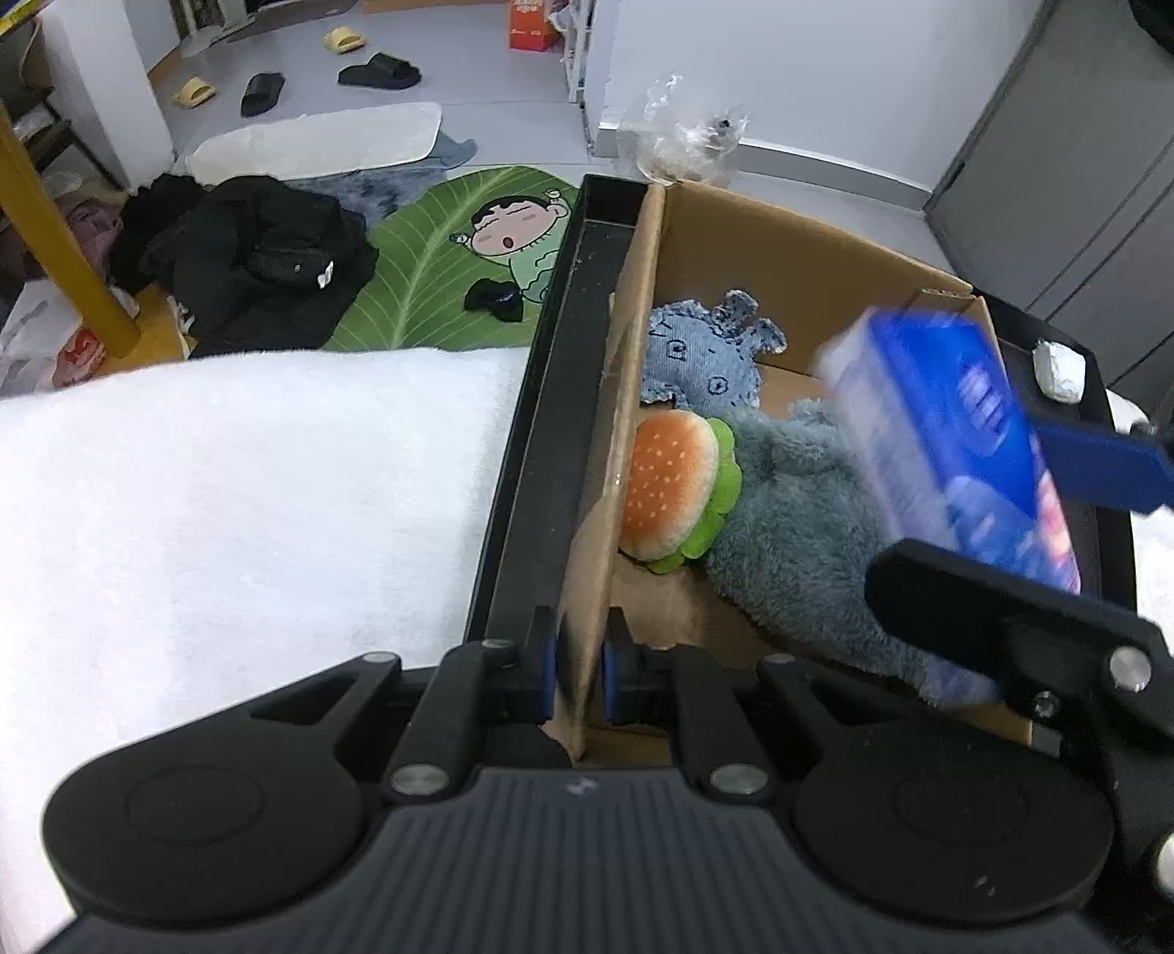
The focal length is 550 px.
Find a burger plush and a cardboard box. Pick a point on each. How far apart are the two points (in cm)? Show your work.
Burger plush: pixel (687, 475), depth ≈ 18.3 cm
Cardboard box: pixel (703, 240), depth ≈ 20.1 cm
Offset across the image ≈ 9.7 cm
Depth offset = 20.1 - 18.3 = 1.8 cm
Total distance = sqrt(offset across the image^2 + depth offset^2) = sqrt(9.7^2 + 1.8^2) = 9.9 cm
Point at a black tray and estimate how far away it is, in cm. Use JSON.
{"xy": [544, 468], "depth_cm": 22.1}
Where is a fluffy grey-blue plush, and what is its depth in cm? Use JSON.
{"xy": [797, 544], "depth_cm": 16.4}
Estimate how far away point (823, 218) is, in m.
1.006
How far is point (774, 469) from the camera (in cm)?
19.2
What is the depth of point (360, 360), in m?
0.250
